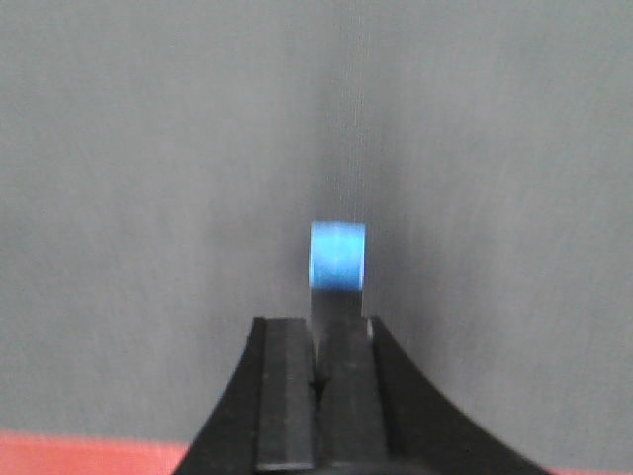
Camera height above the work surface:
12 inches.
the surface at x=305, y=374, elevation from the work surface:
8 inches.
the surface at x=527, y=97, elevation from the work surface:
0 inches.
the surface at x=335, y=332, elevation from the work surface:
8 inches.
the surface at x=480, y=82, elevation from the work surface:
0 inches.
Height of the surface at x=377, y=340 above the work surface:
8 inches.
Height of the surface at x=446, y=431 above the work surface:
9 inches.
